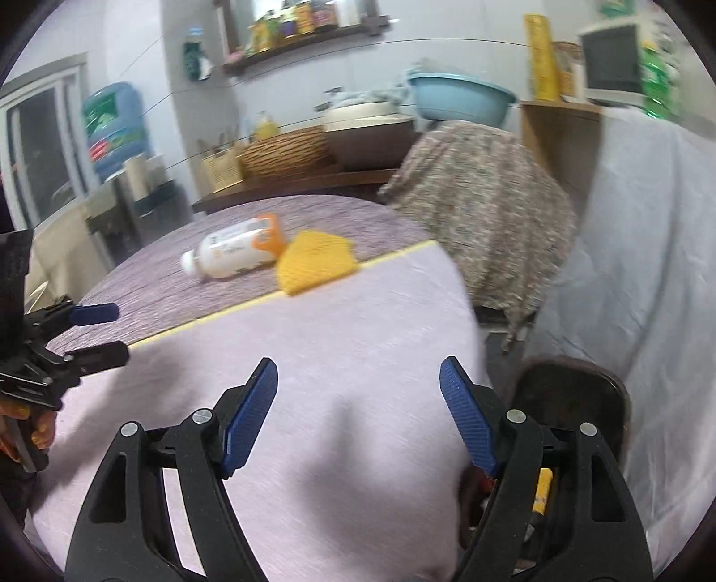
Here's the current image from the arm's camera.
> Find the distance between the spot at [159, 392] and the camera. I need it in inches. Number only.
7.7
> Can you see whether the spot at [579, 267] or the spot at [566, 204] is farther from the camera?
spot at [566, 204]
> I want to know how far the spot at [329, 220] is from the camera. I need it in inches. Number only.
16.8
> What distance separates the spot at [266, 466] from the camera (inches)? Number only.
5.6
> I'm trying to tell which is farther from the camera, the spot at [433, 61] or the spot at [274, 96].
spot at [274, 96]
